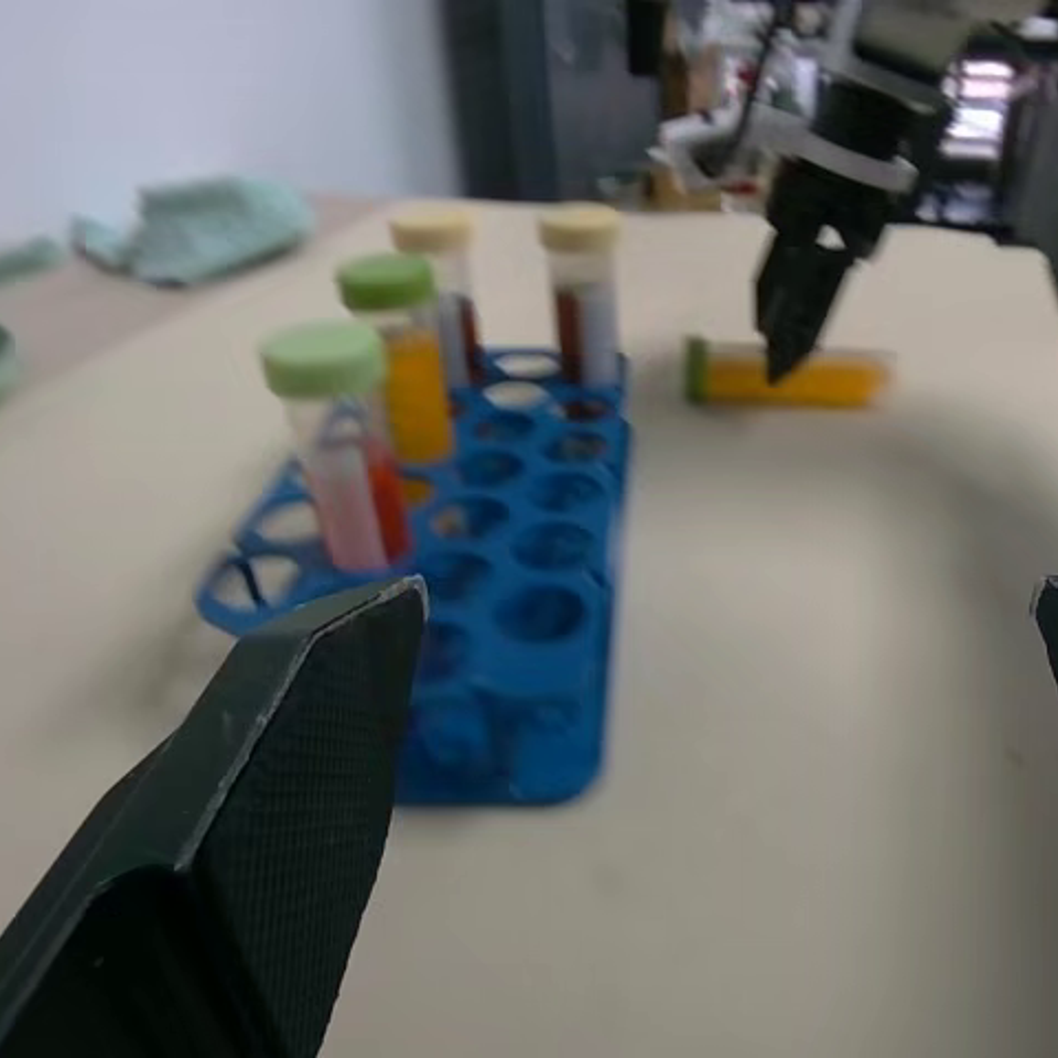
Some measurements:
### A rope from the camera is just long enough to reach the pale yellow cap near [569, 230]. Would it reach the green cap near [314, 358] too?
yes

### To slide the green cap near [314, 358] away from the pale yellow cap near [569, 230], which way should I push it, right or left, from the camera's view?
left

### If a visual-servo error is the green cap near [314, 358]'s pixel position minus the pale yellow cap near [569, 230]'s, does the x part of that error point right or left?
left

